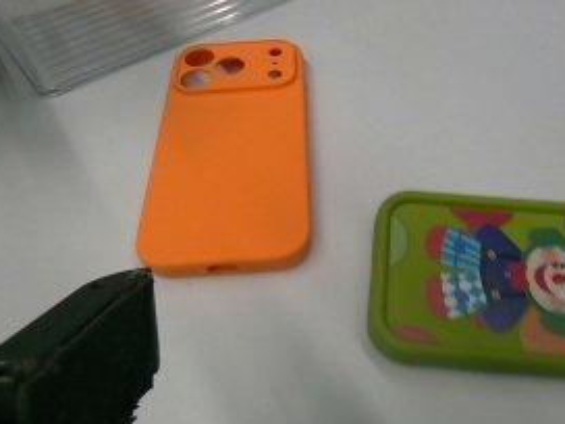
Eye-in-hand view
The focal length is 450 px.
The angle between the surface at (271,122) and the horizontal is 1°.
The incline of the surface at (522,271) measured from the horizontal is 1°.
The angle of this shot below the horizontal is 52°.
